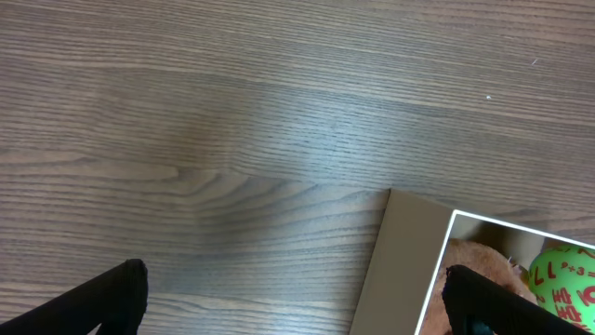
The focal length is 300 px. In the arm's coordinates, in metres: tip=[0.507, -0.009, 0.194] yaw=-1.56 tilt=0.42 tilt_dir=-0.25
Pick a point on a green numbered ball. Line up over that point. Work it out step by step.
Green numbered ball: at (562, 268)
Where the gripper would land: (273, 191)
Gap right in the image ≈ 0.218 m
Gap up in the image ≈ -0.046 m
Image right, in the arm's axes = (cos(yaw), sin(yaw)) = (cos(-1.56), sin(-1.56)) = (0.011, -1.000)
Image up, in the arm's axes = (-sin(yaw), cos(yaw)) = (1.000, 0.011)
Move = gap right × image right + gap up × image up = 0.218 × (0.011, -1.000) + (-0.046) × (1.000, 0.011) = (-0.044, -0.219) m
New position = tip + move = (0.507, -0.009) + (-0.044, -0.219) = (0.463, -0.228) m
Length of the move = √((-0.044)² + (-0.219)²) = 0.223 m
Lined up before moving (within 0.02 m)? 0.223 ≥ 0.02, so no
